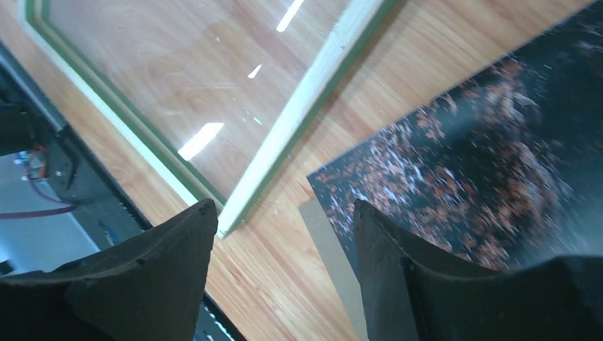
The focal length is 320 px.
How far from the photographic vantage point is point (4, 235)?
25.90 inches

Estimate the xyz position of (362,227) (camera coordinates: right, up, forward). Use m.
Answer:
(0.023, -0.022, 0.124)

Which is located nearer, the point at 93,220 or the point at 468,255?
the point at 468,255

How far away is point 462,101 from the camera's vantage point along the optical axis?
6.94 inches

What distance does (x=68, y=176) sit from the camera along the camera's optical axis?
0.424 meters

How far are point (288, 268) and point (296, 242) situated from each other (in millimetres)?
31

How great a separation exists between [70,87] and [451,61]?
0.406 metres

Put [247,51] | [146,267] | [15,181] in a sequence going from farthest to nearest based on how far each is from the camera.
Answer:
1. [15,181]
2. [247,51]
3. [146,267]

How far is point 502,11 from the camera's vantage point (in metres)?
0.161

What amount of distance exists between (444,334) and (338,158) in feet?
0.563

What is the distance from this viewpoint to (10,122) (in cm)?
39.9

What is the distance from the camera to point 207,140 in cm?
28.8

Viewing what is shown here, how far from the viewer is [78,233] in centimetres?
47.7

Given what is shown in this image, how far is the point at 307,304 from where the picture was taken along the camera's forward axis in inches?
11.54

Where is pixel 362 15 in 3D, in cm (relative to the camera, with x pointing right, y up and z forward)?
(3.3, 8.4, 17.5)

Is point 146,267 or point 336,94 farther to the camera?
point 336,94

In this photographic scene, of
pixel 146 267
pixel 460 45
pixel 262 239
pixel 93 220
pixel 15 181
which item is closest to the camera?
pixel 146 267

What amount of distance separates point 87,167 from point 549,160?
47.3 cm

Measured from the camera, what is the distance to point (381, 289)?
0.099 meters

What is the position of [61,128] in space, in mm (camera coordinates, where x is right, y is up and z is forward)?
(-313, 55, 407)

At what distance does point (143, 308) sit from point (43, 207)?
576mm

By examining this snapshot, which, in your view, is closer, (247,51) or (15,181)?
(247,51)

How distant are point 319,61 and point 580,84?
128 millimetres
